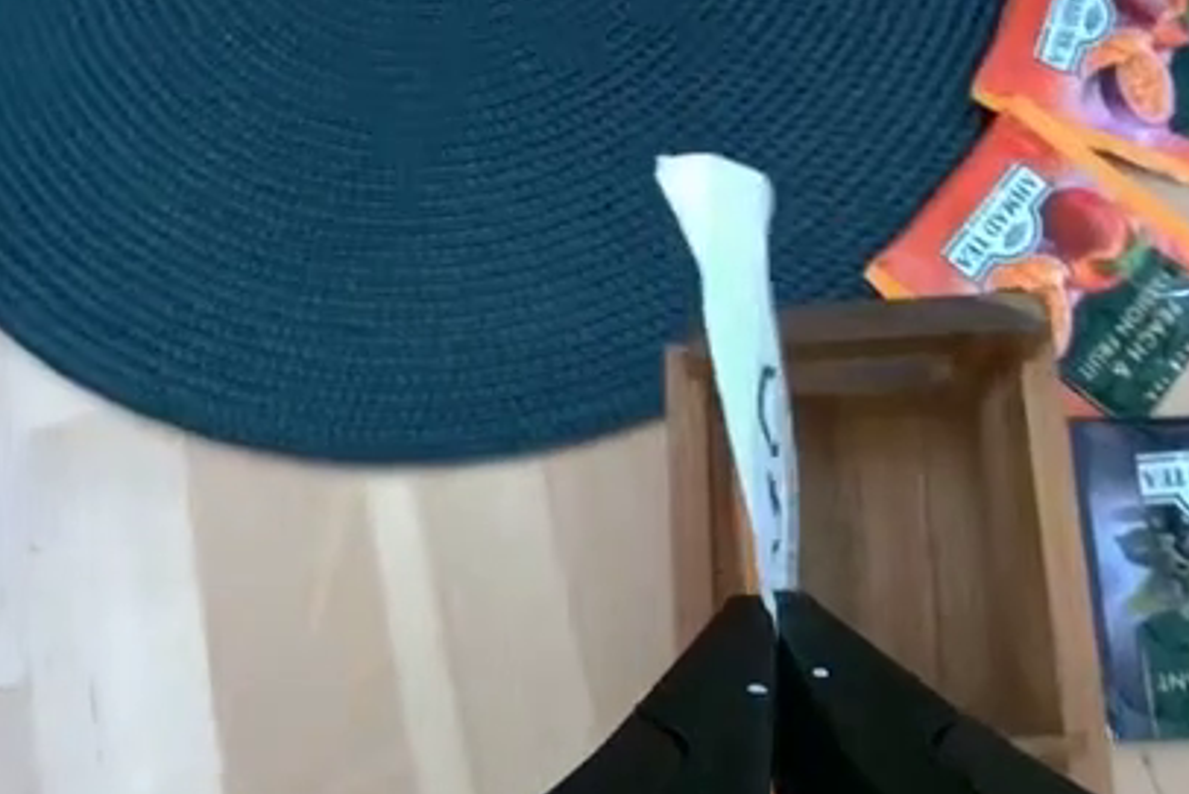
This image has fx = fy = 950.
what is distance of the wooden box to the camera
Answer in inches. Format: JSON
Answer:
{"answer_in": 8.9}
